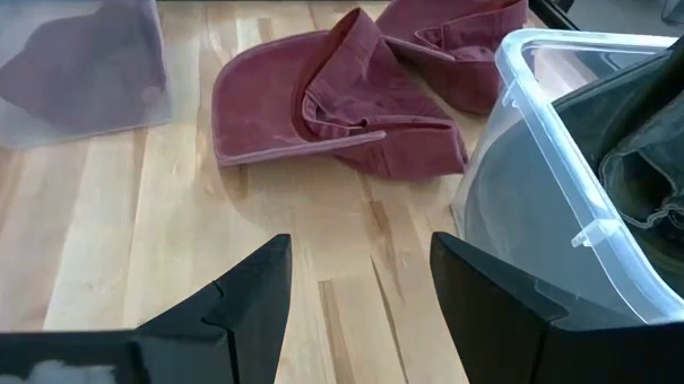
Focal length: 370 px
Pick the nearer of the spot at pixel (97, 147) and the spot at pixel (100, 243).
Going with the spot at pixel (100, 243).
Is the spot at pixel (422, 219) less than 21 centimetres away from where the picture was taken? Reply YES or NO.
NO
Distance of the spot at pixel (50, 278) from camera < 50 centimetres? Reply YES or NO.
YES
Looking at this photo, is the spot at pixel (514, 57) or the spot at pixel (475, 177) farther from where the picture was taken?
The spot at pixel (475, 177), I'd say.
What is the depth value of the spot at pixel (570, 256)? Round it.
About 19 centimetres.
